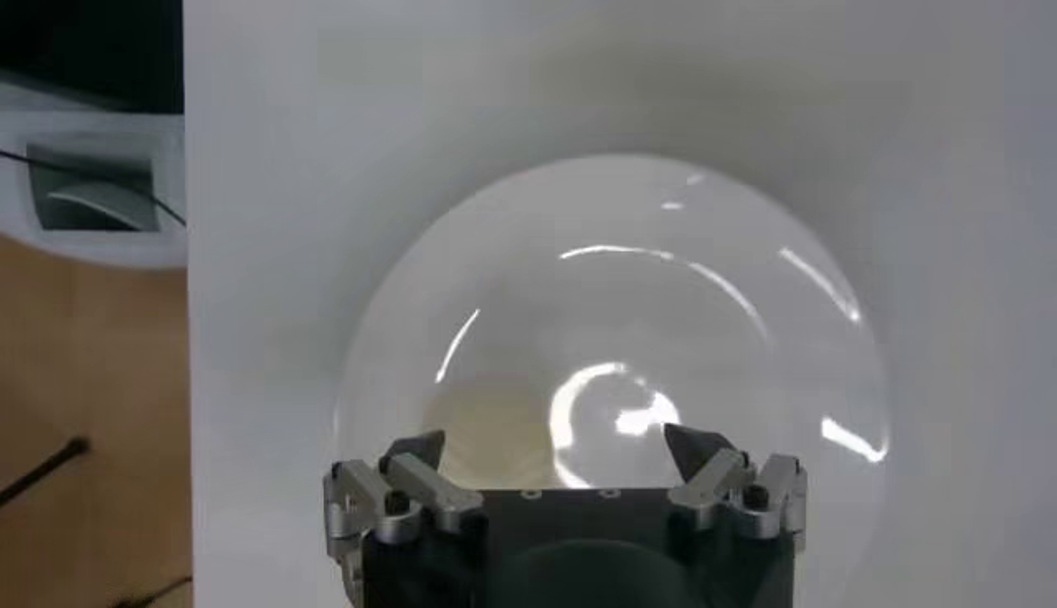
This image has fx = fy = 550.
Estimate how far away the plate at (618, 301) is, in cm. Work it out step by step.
Physical span ≈ 30.0 cm
Edges: (392, 270), (887, 429)
Span in pixels = sqrt((887 - 392)^2 + (429 - 270)^2) = 520 px
Distance = focal length * physical span / span in pixels = 550 * 30.0 / 520 = 31.7 cm
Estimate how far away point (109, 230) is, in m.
0.799
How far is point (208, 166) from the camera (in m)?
0.302
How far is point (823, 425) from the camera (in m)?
0.322
